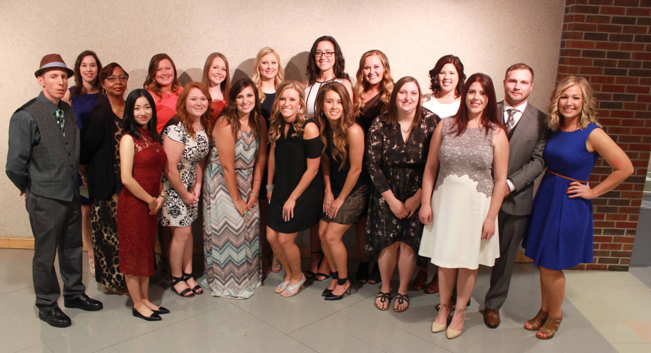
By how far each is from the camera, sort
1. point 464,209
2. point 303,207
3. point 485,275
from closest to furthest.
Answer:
1. point 464,209
2. point 303,207
3. point 485,275

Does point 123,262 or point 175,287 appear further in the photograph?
point 175,287

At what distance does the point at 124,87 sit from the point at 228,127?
90 cm

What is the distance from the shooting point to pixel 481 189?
2.85 m

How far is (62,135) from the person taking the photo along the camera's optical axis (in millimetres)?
3016

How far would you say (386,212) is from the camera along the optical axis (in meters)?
3.26

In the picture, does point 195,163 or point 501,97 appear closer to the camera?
point 195,163

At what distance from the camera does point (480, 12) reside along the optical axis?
164 inches

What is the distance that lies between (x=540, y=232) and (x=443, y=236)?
27.3 inches

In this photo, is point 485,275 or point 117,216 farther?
point 485,275

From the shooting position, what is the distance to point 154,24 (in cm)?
427

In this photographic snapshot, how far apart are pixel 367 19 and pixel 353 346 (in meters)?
2.90

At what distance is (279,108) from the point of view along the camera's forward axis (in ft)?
10.7

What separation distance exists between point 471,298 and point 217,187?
7.35ft

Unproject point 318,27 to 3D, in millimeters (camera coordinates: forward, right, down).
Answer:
(4238, -66, -1416)

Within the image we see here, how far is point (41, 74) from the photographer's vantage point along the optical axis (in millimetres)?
2943

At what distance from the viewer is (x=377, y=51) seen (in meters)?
3.56

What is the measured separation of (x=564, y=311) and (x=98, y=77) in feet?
13.9

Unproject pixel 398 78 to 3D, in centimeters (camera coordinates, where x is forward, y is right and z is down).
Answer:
(428, 70, -94)

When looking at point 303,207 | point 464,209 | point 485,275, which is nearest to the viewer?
point 464,209

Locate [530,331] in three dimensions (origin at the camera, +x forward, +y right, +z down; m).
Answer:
(3.19, 1.47, 1.11)

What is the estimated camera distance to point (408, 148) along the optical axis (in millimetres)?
3115

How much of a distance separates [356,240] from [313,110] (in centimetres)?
143
